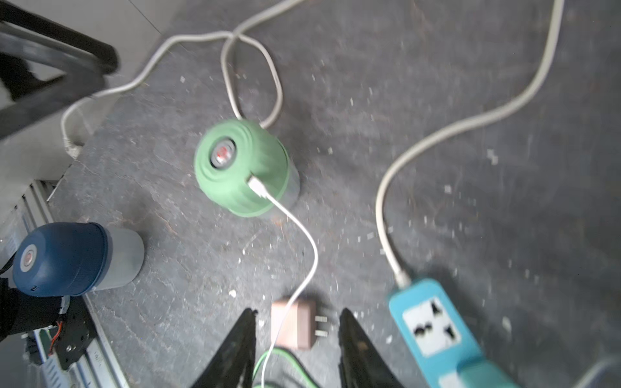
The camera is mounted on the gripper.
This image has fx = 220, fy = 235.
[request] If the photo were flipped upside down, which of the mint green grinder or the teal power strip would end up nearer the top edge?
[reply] The teal power strip
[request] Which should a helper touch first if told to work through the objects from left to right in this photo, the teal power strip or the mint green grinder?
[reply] The mint green grinder
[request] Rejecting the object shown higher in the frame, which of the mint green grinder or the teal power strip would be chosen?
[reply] The teal power strip
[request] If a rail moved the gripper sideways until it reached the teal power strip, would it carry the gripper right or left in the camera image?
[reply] Right
